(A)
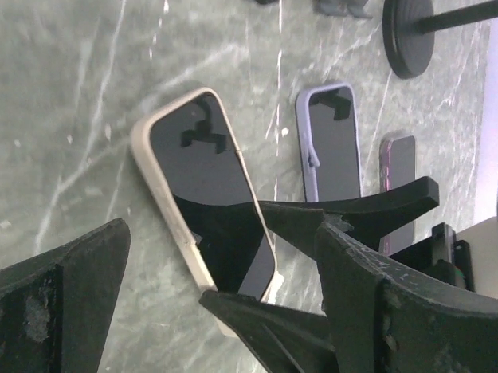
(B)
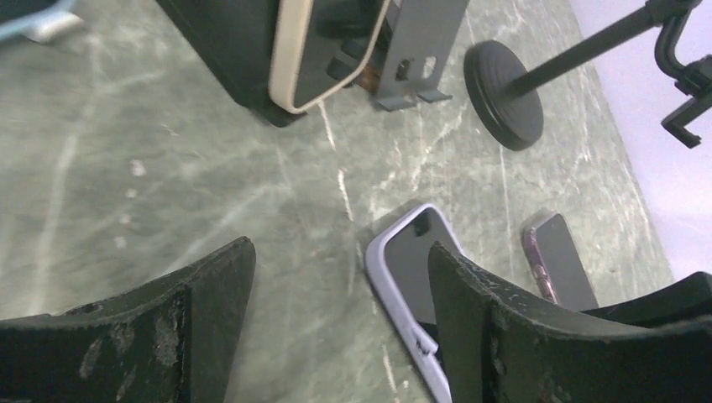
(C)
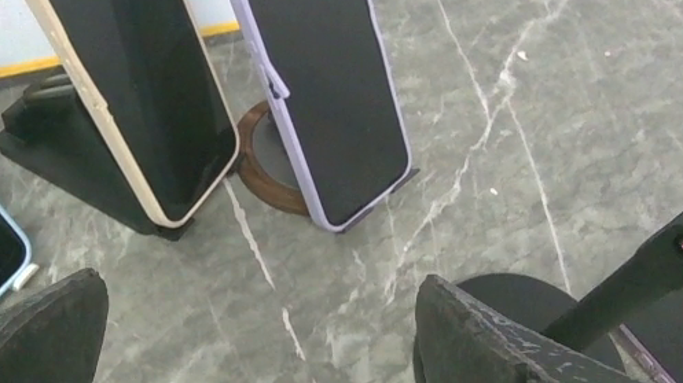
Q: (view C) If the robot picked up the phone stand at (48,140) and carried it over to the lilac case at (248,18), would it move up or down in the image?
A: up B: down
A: A
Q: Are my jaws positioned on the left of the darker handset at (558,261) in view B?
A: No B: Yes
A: B
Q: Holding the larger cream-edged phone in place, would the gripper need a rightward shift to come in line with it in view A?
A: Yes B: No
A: B
